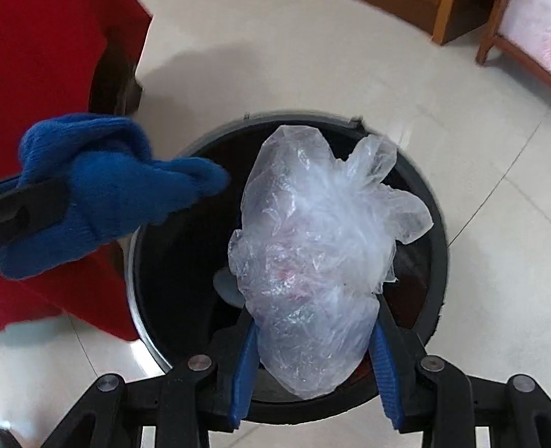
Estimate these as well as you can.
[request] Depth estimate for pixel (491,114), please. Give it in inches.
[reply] 21.4 inches.
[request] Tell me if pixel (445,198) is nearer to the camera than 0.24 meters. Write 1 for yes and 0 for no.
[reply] 0
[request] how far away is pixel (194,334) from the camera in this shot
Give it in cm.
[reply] 27.6 centimeters.
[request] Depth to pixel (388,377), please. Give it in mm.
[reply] 78 millimeters.
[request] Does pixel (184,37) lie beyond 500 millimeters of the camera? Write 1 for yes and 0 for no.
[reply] 1
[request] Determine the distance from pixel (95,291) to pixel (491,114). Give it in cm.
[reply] 79.8 centimeters.
